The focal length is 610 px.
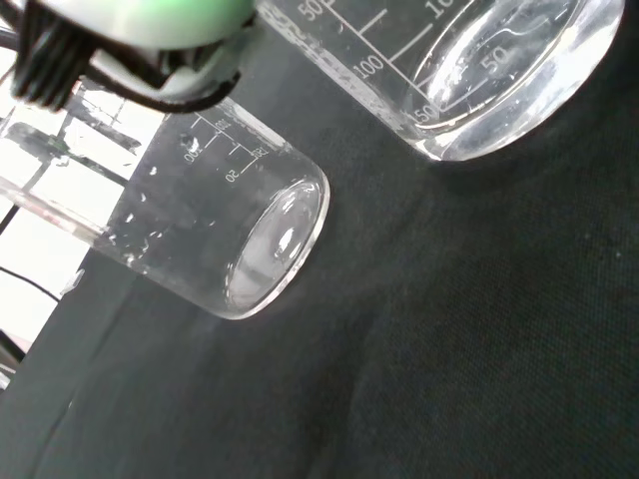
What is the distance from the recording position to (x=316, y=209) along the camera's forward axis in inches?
7.58

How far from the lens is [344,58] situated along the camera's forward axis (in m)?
0.130

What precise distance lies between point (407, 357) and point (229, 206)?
82 millimetres

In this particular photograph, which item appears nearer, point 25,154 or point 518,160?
point 518,160

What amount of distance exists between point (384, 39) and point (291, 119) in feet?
0.523

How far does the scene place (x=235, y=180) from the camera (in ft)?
0.599

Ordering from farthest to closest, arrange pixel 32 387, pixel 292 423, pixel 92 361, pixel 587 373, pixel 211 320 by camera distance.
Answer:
pixel 32 387 > pixel 92 361 > pixel 211 320 > pixel 292 423 > pixel 587 373

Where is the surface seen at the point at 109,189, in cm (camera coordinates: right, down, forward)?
(-6.0, -1.5, 17.3)

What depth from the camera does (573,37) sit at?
0.122 meters

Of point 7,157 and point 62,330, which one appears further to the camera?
point 62,330

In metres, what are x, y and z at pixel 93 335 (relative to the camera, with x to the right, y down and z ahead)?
(-0.130, 0.054, 0.349)

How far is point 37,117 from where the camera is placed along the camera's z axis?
0.519ft

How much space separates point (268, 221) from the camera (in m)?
0.187

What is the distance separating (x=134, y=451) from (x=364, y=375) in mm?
113

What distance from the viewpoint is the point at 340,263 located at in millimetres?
169

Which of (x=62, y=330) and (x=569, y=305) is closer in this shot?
(x=569, y=305)

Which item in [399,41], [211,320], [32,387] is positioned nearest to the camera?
[399,41]

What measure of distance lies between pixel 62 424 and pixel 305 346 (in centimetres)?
19.4

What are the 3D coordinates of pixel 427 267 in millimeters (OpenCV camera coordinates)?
(24, 6, 136)

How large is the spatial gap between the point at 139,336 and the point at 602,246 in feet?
0.733

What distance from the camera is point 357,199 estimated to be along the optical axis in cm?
18.2

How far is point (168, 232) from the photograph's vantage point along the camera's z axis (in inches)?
7.19

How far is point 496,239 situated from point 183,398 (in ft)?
0.406
